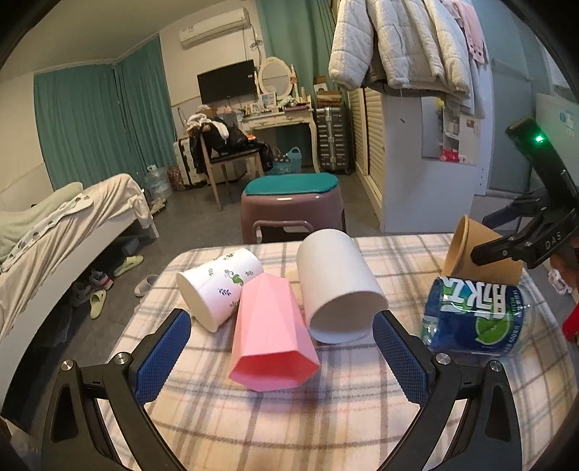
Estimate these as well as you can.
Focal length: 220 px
Prompt: How far apart, point to point, are point [311, 177] and point [164, 117]? In cm, please.
Response: 294.0 cm

Prompt: point [269, 436] vs point [286, 141], which is further away
Response: Point [286, 141] is more distant.

Prompt: Which sits in front relative to the camera, point [396, 240] or point [311, 177]?
Response: Looks like point [396, 240].

Prompt: how much farther is point [98, 195] compared to point [337, 336]
In cm, please.
Response: by 85.7 cm

Prompt: How far back from the lens is point [164, 117]? In cm, please.
Response: I'd estimate 245.1 cm.

